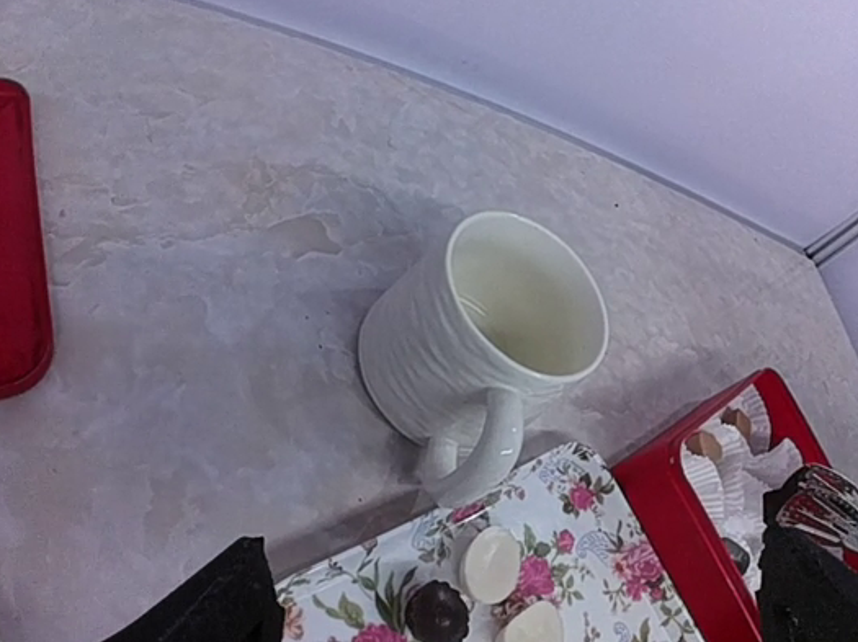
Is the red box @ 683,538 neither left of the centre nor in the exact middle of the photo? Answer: Yes
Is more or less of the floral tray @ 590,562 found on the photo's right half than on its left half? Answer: More
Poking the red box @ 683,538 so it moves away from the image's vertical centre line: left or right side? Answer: Left
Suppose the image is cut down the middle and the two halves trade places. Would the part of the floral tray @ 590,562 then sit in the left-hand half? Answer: Yes
